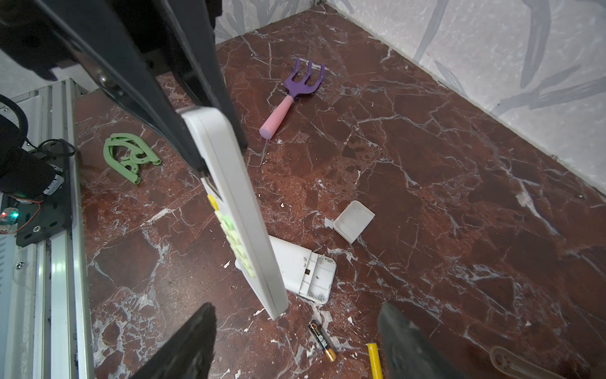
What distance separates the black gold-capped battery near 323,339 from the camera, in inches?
About 9.7 inches.

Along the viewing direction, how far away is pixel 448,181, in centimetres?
About 34.2 centimetres.

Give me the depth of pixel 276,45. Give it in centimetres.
About 54.9 centimetres.

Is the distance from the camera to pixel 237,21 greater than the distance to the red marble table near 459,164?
Yes.

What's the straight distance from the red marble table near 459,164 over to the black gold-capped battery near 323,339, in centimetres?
About 33.3 centimetres.

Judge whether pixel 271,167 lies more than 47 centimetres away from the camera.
No.

